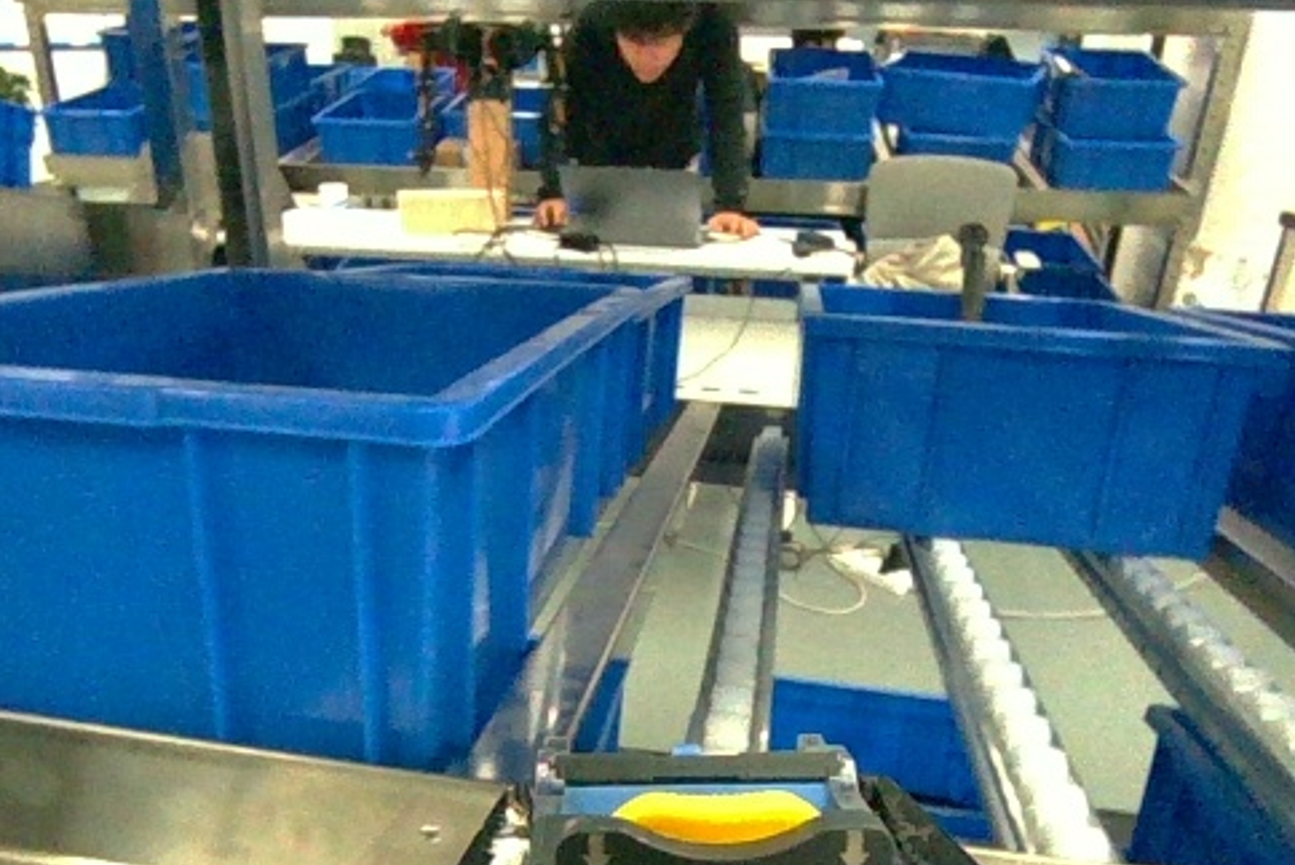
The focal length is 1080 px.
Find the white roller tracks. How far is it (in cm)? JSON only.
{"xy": [1010, 713], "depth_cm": 66.7}
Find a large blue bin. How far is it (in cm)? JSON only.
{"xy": [207, 486], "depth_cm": 41.0}
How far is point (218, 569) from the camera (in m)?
0.424
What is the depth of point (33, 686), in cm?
47.0
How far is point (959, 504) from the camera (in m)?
0.872
